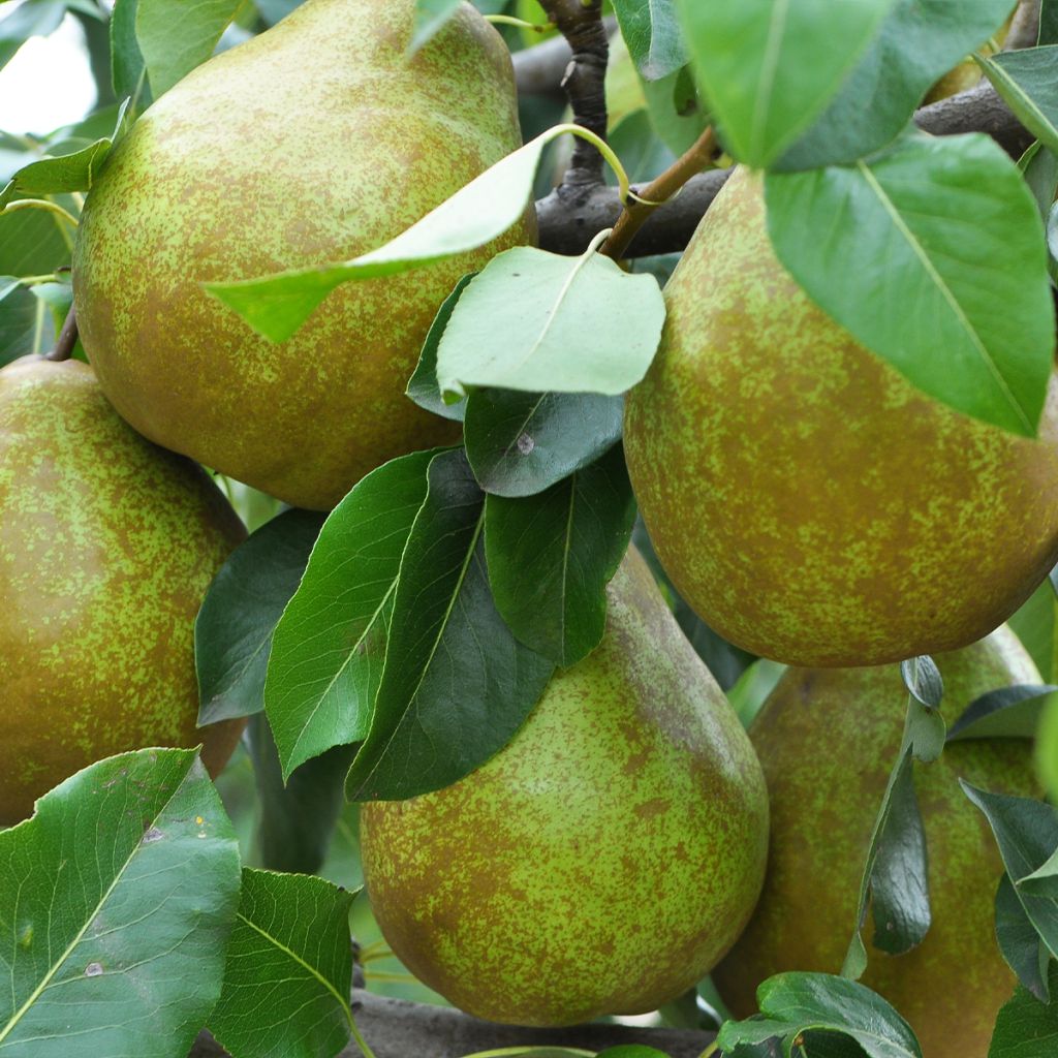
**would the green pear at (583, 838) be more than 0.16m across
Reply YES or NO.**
NO

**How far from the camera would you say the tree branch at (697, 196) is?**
about 45.0cm

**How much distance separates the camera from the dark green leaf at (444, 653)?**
about 40.4cm

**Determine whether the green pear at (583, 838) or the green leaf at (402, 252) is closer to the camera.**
the green leaf

